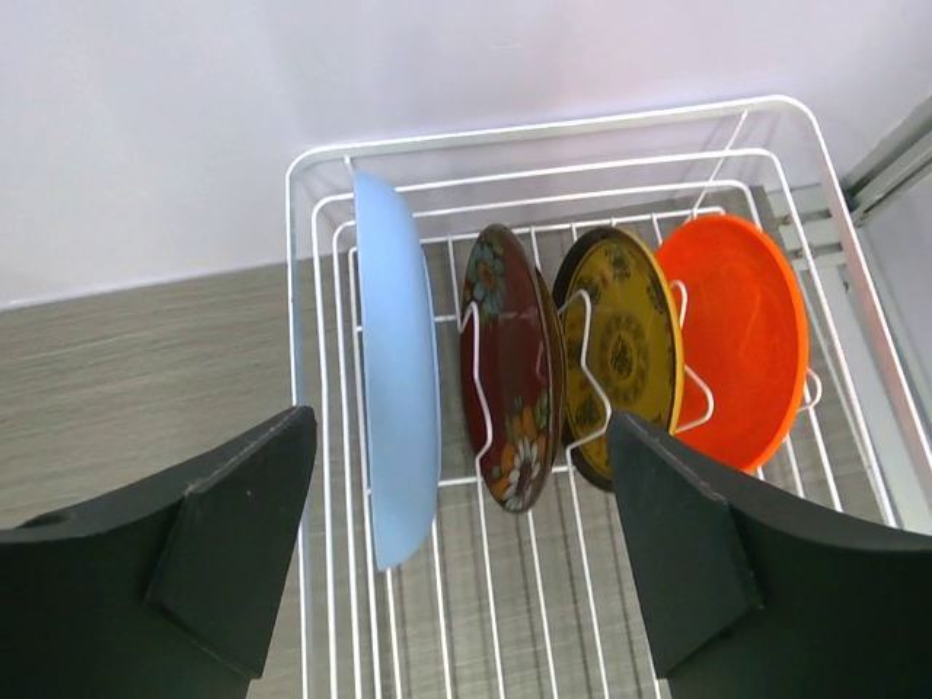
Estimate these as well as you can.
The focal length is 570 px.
Operator: In which lateral direction, left or right, does the light blue plate at (399,341) sit relative to the gripper?
Robot: left
Operator: Could you work out how far sideways the hand must move to line up with the yellow patterned plate at (635,342), in centimeters?
Robot: right by 9.4
Operator: The yellow patterned plate at (635,342): still ahead of the fingertips after they advance 30cm in the direction they face?
Robot: no
